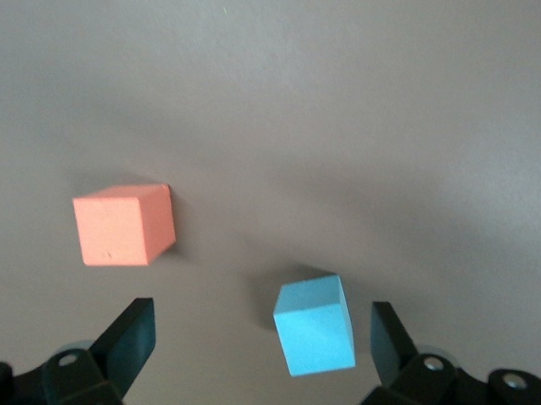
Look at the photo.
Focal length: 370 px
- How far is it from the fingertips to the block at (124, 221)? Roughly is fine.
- 20 centimeters
